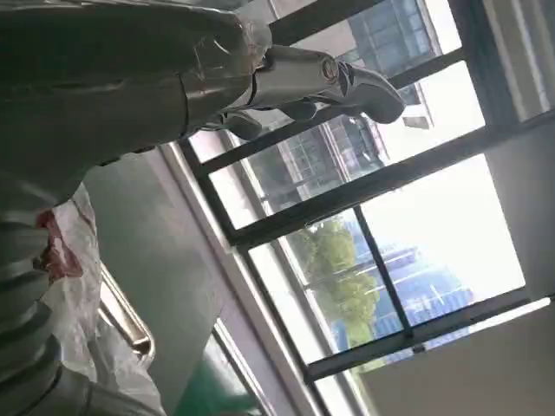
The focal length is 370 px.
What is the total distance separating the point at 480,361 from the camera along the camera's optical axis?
9.593 feet

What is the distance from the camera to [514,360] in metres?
2.88

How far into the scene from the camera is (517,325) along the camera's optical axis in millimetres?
2861

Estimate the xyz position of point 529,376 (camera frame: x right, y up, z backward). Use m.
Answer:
(2.058, -1.380, -2.864)

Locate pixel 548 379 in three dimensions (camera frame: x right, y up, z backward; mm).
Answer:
(2206, -1397, -2842)

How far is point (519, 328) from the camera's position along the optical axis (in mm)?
2859

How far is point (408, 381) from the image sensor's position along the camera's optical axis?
119.51 inches

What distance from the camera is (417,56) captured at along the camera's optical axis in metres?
2.33

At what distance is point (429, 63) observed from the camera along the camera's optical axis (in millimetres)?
2337

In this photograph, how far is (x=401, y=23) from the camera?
2.28 m

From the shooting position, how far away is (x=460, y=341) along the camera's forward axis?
294.8 cm
